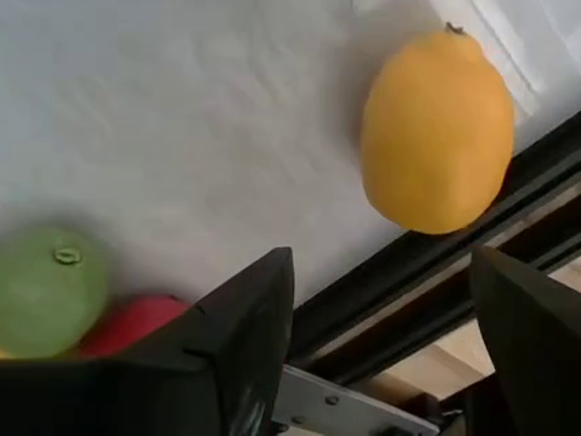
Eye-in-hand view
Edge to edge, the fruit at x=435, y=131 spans 0.053 m.
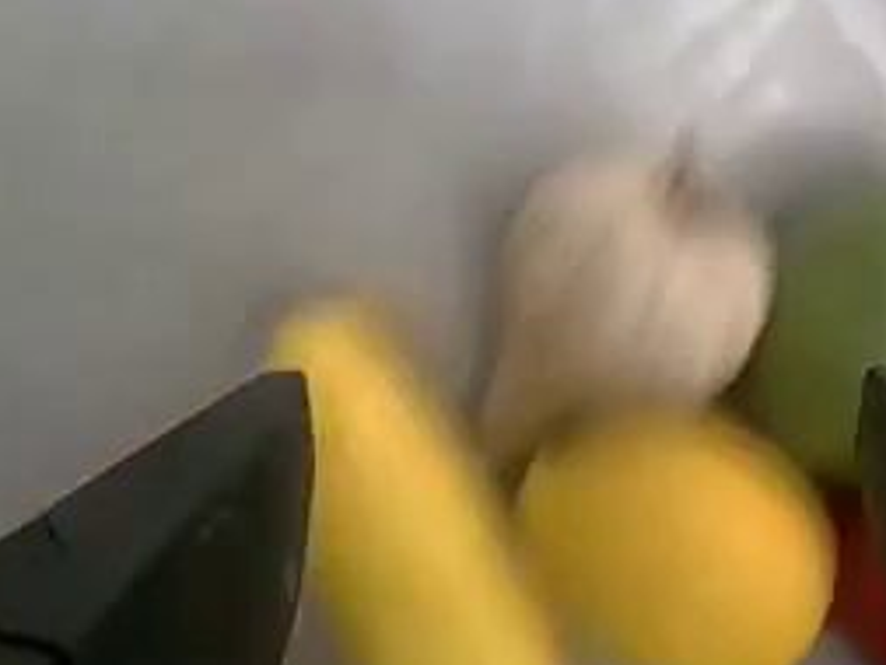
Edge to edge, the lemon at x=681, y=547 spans 0.062 m.
